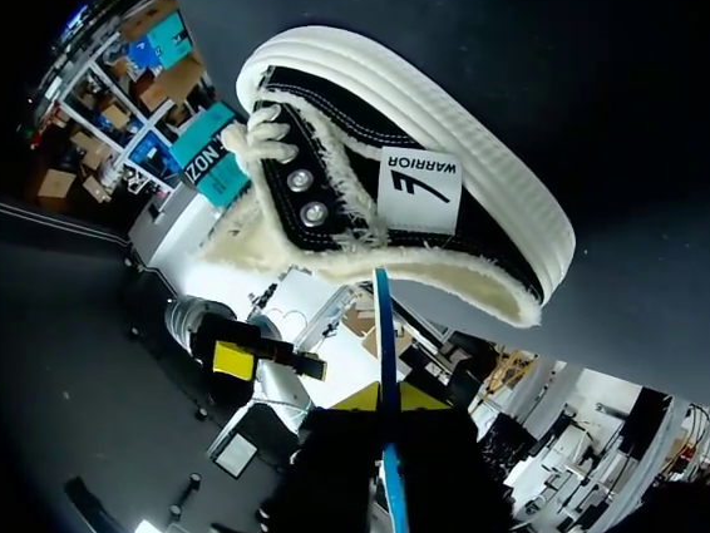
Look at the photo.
### How far does the camera sit from the insole near 385,325? Round it.
10 cm

### In this image, which is closer: the spot at pixel 458,112 or the spot at pixel 341,345?
the spot at pixel 458,112

### what is distance of the shoe near 405,161 to the camera
Round it.
10 cm

### Not the pixel distance, the real one: how far is the spot at pixel 341,345 from the spot at pixel 597,325? Round it.
288 cm

### Give me the depth of the spot at pixel 597,325. Round it.
13 cm

### Verify: the spot at pixel 171,253 has smaller depth from the camera than the spot at pixel 547,132.
no

